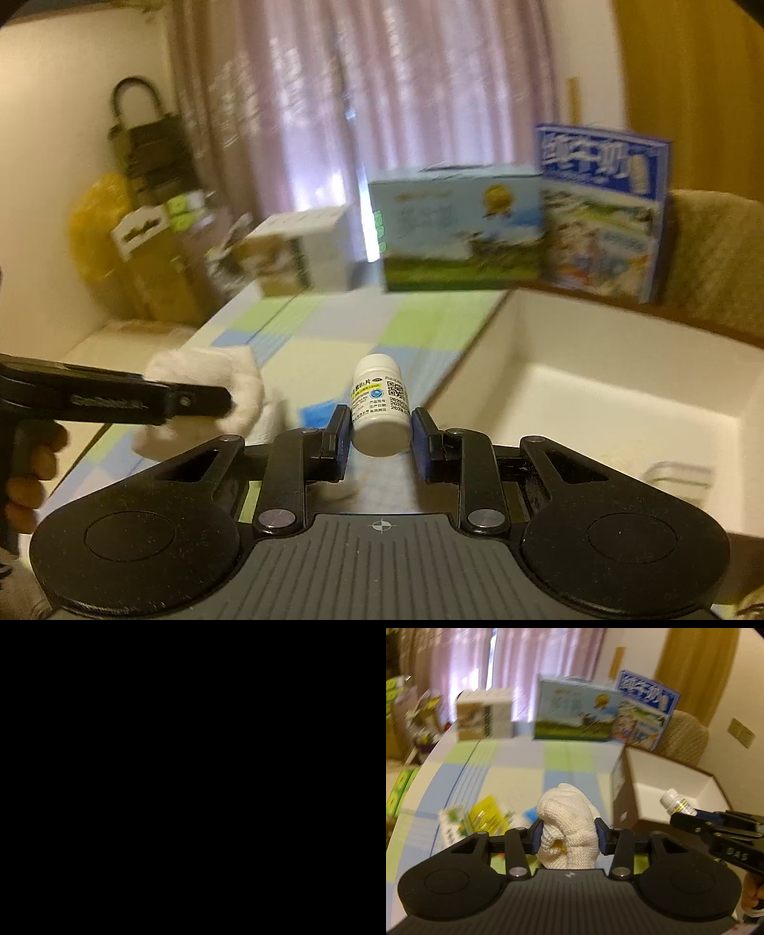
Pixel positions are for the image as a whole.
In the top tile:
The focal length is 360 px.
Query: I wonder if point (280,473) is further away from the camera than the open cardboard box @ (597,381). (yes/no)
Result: No.
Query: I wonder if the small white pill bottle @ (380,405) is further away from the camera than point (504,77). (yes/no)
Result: No.
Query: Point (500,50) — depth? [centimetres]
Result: About 101.1 cm.
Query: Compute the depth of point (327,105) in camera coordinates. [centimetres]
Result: Somewhere near 133.7 cm.
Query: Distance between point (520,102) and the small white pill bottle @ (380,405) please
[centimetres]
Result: I'd say 143.0 cm.
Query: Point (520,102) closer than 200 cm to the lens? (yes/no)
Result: Yes.
